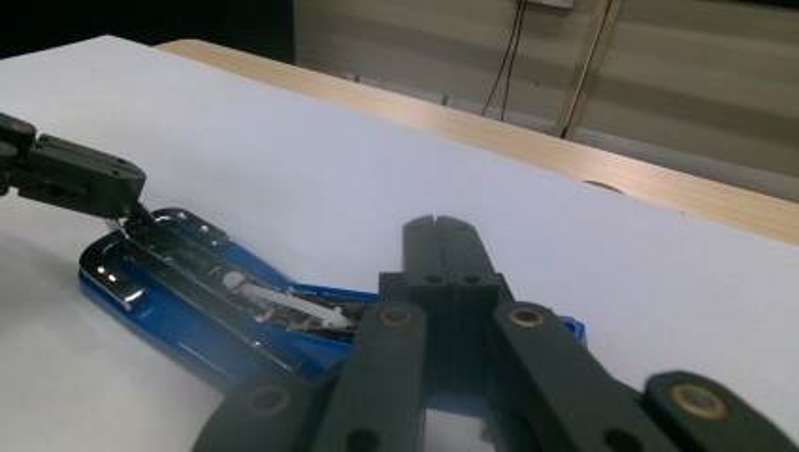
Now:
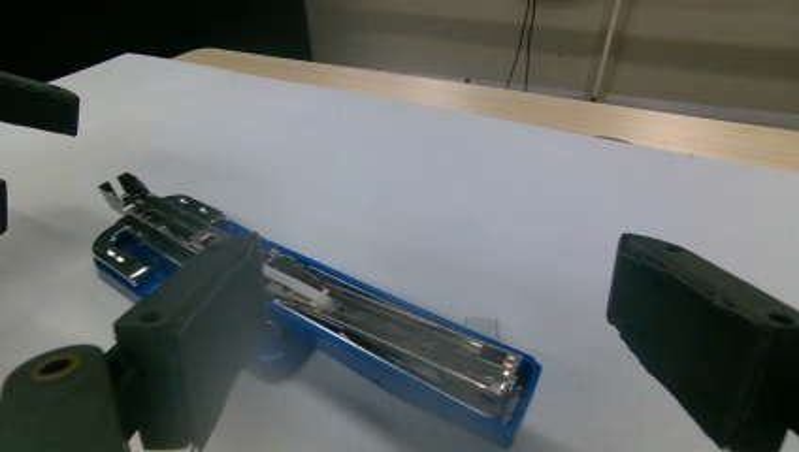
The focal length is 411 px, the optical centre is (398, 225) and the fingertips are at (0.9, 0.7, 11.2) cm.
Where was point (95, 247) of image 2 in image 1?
[82, 261]
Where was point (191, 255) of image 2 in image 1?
[203, 291]
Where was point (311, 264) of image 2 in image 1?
[327, 291]
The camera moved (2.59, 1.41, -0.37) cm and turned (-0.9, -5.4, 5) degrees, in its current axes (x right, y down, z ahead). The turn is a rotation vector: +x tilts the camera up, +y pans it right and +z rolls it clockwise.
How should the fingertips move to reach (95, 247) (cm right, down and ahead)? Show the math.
Same point in image 1: (82, 261)
Lens distortion: small
Without the rotation = (82, 261) rotated by (0.9, 5.4, -5) degrees = (144, 276)
Shift in x = 144 - 95 = 49 px
Pixels from centre = 144 - 398 = -254 px
Depth = (focal length * move right - pixels from centre * move ahead) / shift = (411 * 2.59 - (-254) * (-0.37)) / 49 = (1064.49 - 93.98) / 49 = 970.51 / 49 = 19.8 cm
Right of the camera ~ -14.8 cm
Down from the camera ~ 1.1 cm
Offset = (right, down, depth) - fingertips = (-14.8, 1.1, 19.8) - (0.9, 0.7, 11.2) = (-15.7, 0.4, 8.6) cm
Between the fingers? no
